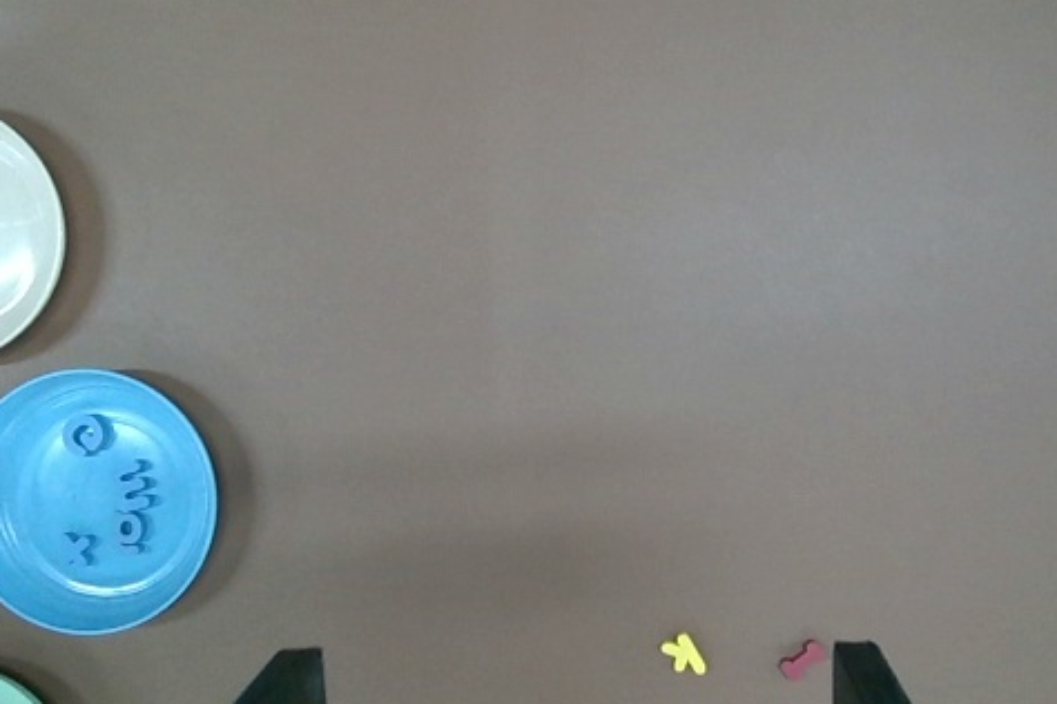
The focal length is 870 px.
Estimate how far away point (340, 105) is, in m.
0.65
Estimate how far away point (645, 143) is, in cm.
63.8
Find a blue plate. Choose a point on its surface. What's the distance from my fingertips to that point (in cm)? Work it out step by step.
Where the fingertips would meet: at (579, 660), depth: about 16.4 cm
Blue plate: at (88, 500), depth: about 65.2 cm
Forward = object depth - fingertip depth = 65.2 - 16.4 = 48.8 cm
Right of the fingertips: about -40.7 cm
Down from the fingertips: about 5.8 cm
Total distance = sqrt(forward^2 + right^2 + down^2) = sqrt(48.8^2 + (-40.7)^2 + 5.8^2) = 63.8 cm
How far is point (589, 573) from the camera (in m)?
0.64
